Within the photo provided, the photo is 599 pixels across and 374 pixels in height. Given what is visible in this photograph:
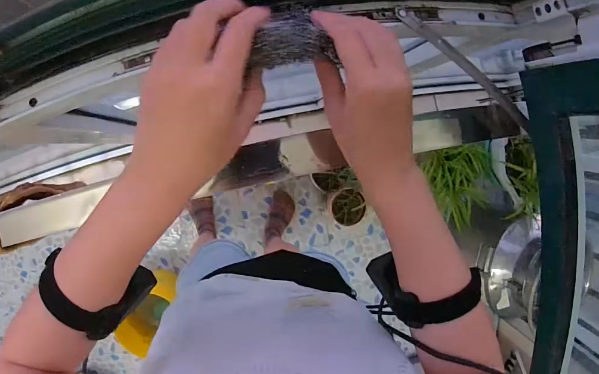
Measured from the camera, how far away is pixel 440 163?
3.958ft

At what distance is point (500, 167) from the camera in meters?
1.186

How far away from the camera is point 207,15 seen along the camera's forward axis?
0.658 ft

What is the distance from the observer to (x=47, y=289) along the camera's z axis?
21.8cm

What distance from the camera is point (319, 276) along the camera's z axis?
47.2 cm

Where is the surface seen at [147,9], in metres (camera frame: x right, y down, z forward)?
(-0.118, -0.155, 0.266)

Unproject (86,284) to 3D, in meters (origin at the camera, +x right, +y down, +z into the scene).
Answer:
(-0.143, 0.065, 0.213)

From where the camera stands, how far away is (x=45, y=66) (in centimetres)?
26.0

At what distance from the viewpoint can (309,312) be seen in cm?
39.2

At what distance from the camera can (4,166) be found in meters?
1.106

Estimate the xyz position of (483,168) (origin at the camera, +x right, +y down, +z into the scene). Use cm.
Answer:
(70.3, -8.8, 127.1)

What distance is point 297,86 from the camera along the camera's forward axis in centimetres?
40.4
